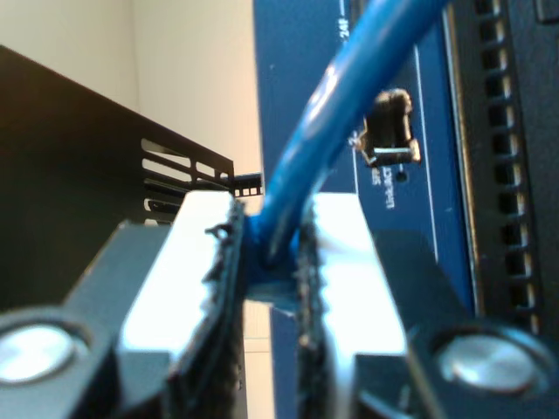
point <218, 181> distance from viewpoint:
59 cm
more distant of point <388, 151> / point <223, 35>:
point <223, 35>
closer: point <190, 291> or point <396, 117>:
point <190, 291>
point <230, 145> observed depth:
276 cm
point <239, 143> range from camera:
273 cm
